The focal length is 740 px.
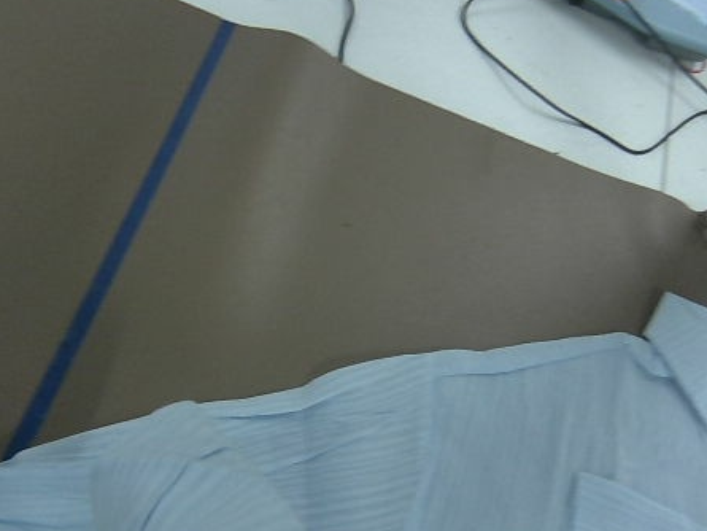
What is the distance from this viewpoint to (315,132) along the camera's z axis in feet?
1.575

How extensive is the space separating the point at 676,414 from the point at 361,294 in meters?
0.211

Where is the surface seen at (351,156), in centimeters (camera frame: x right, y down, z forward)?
(-0.1, -7.0, 48.0)

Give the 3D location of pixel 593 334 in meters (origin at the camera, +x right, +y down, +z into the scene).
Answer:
(0.151, 0.044, 0.479)

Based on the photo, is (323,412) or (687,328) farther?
(687,328)

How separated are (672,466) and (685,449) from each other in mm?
16

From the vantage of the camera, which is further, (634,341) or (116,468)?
(634,341)

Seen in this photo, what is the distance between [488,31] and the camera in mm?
721

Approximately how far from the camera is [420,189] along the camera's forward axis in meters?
0.486

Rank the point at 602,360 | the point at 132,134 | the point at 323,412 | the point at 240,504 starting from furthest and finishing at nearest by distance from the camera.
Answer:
the point at 602,360 → the point at 132,134 → the point at 323,412 → the point at 240,504

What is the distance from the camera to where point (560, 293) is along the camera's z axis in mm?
484

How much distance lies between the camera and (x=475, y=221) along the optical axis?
488 mm

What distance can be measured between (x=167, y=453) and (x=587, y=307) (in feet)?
0.942

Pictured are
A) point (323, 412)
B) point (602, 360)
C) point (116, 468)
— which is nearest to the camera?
point (116, 468)

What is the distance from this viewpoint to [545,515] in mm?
416

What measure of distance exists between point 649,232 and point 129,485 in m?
0.389

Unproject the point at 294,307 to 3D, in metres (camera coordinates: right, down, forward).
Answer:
(-0.034, 0.024, 0.424)

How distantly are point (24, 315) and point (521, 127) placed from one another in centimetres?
47.2

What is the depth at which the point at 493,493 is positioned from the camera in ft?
1.351

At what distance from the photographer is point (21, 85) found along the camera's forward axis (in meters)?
0.429

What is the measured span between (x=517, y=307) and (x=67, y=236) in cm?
27.3

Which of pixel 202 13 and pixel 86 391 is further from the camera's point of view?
pixel 202 13

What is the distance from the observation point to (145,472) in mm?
317
